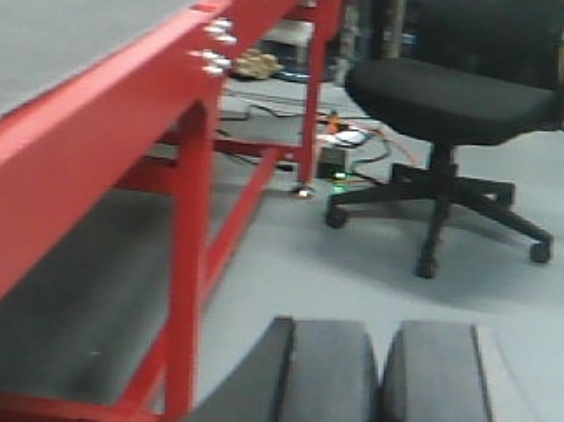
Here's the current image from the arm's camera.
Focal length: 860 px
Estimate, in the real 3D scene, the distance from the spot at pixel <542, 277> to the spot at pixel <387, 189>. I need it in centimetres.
46.9 centimetres.
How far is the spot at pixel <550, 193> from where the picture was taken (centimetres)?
271.3 centimetres.
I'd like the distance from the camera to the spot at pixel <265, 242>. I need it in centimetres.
222.2 centimetres.
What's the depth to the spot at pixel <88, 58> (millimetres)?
811 millimetres.
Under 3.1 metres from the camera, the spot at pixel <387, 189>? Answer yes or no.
Yes.
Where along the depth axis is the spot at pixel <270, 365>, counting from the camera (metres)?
0.109 metres.
